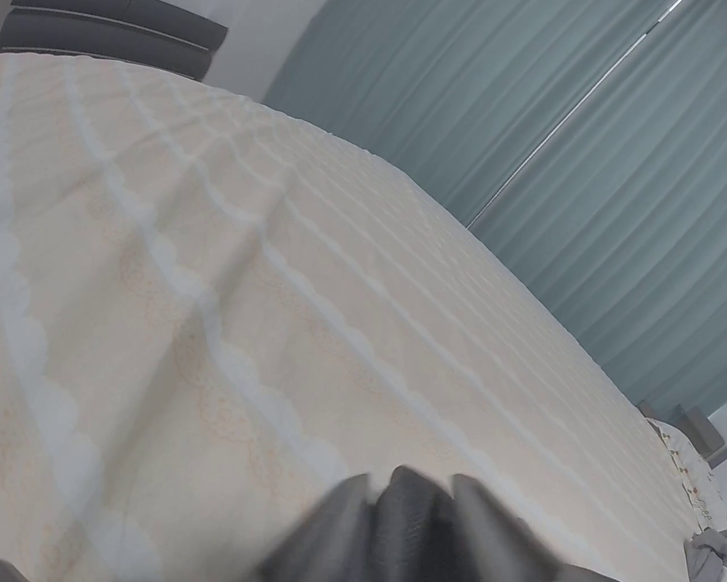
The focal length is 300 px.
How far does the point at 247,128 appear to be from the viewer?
386 millimetres

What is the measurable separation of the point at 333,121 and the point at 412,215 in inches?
55.10

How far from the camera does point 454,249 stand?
0.601m

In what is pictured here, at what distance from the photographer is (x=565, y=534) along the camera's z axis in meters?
0.138

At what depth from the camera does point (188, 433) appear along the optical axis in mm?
90

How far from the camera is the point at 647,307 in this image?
3.282ft

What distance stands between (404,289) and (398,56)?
170.8cm

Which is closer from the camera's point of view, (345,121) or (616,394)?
(616,394)

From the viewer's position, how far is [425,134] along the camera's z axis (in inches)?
55.90

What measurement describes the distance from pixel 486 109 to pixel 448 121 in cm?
19.6

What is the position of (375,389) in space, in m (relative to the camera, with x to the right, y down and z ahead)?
(0.006, 0.055, 0.161)

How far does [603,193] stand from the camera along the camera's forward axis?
1.044 meters

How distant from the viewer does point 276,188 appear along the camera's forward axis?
286 mm

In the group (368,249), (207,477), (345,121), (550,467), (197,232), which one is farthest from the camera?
(345,121)

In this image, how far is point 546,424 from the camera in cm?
25.2

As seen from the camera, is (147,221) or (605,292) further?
(605,292)

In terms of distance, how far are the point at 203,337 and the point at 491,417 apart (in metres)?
0.205

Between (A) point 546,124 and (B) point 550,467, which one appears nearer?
(B) point 550,467

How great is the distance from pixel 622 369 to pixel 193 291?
1.702 metres

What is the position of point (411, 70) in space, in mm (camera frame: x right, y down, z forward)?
(215, -1185, 1387)

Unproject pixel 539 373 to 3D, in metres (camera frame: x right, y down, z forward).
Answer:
(0.244, 0.112, 0.355)

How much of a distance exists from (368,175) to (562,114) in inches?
44.50

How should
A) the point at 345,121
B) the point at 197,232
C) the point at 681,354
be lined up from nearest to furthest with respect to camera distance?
the point at 197,232 < the point at 681,354 < the point at 345,121
